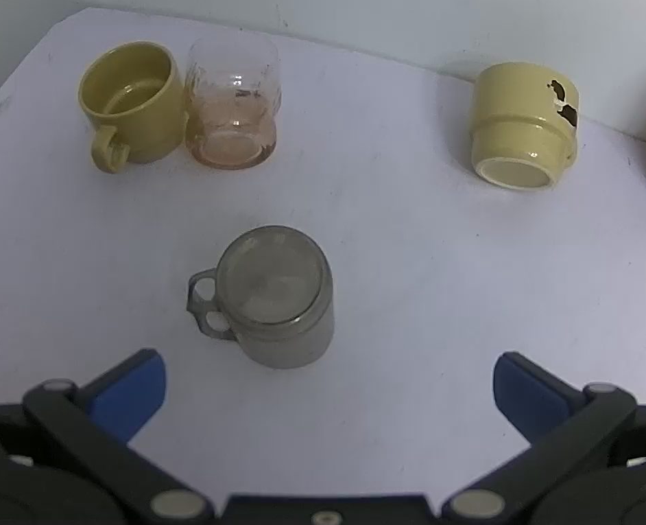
the cream cup at (x=521, y=126) depth estimate: 0.348 m
distance camera to the grey metal cup: 0.271 m
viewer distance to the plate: not in frame
